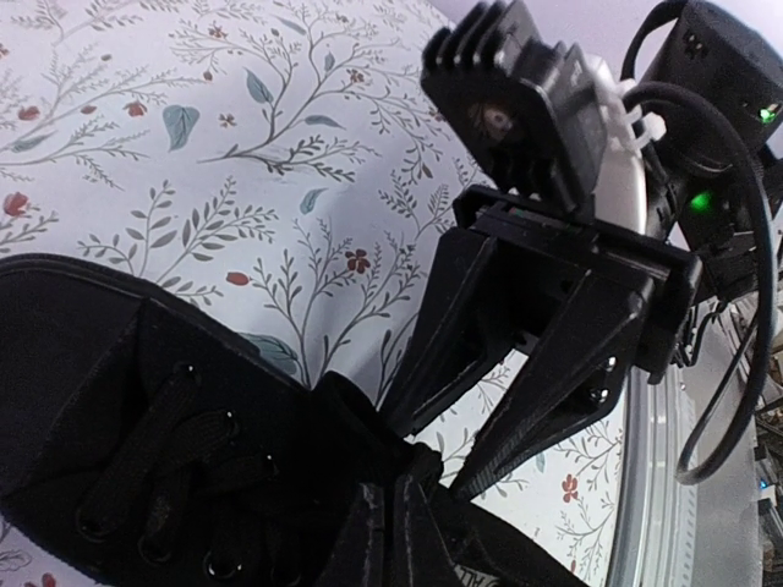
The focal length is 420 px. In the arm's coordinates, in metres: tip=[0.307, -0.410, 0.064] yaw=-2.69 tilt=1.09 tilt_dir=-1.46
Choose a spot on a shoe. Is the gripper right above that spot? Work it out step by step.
Shoe: pixel (166, 461)
Going straight down, the gripper lands at: (300, 501)
Error right in the picture ≈ -0.052 m
Error up in the picture ≈ 0.004 m
Picture right, in the arm's axes = (cos(yaw), sin(yaw)) = (cos(-2.69), sin(-2.69)) = (-0.900, -0.436)
Picture up, in the arm's axes = (-sin(yaw), cos(yaw)) = (0.436, -0.900)
Move = error right × picture right + error up × picture up = -0.052 × (-0.900, -0.436) + 0.004 × (0.436, -0.900) = (0.049, 0.019) m
Target = tip + move = (0.307, -0.410) + (0.049, 0.019) = (0.356, -0.391) m
Distance to move = √(0.049² + 0.019²) = 0.053 m
Lined up (within 0.02 m)? 0.053 ≥ 0.02, so no
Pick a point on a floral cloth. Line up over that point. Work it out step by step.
Floral cloth: pixel (251, 155)
Going straight down, the gripper lands at: (300, 501)
Error right in the picture ≈ -0.044 m
Error up in the picture ≈ 0.155 m
Picture right, in the arm's axes = (cos(yaw), sin(yaw)) = (cos(-2.69), sin(-2.69)) = (-0.900, -0.436)
Picture up, in the arm's axes = (-sin(yaw), cos(yaw)) = (0.436, -0.900)
Move = error right × picture right + error up × picture up = -0.044 × (-0.900, -0.436) + 0.155 × (0.436, -0.900) = (0.107, -0.120) m
Target = tip + move = (0.307, -0.410) + (0.107, -0.120) = (0.414, -0.530) m
Distance to move = √(0.107² + (-0.120)²) = 0.161 m
Already lined up (within 0.02 m)? 0.161 ≥ 0.02, so no
